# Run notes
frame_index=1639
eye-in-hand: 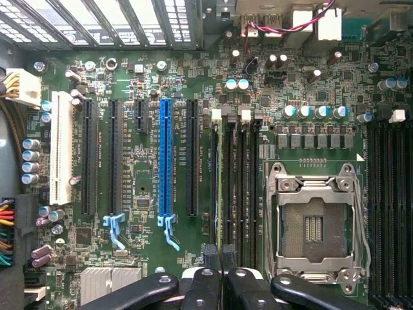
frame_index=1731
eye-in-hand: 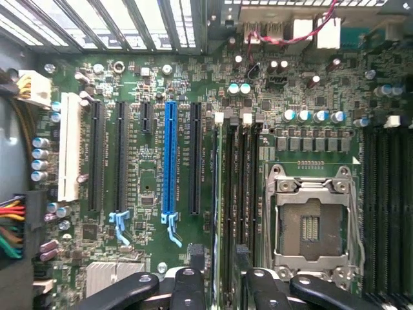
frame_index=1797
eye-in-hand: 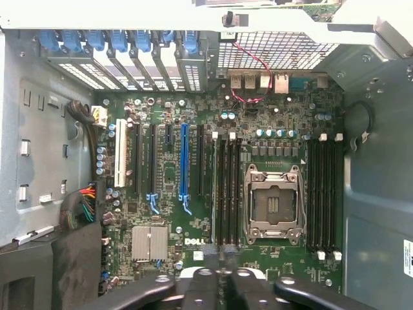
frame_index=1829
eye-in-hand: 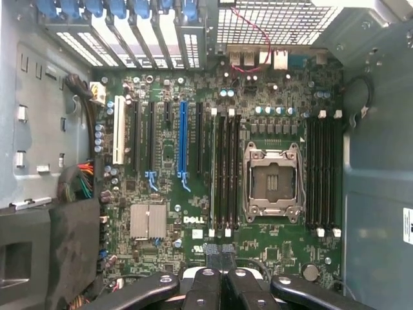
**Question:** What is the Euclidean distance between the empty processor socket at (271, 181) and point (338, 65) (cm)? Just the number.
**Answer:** 17.8

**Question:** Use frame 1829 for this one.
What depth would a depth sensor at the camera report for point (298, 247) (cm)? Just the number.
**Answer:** 32.6

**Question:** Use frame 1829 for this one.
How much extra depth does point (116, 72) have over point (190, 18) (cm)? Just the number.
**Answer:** 11.5

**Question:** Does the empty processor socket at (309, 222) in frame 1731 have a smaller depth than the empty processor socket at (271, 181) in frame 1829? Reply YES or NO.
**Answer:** YES

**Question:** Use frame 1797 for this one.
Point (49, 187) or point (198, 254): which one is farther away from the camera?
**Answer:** point (198, 254)

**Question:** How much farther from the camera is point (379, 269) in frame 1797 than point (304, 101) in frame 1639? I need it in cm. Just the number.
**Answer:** 5.5

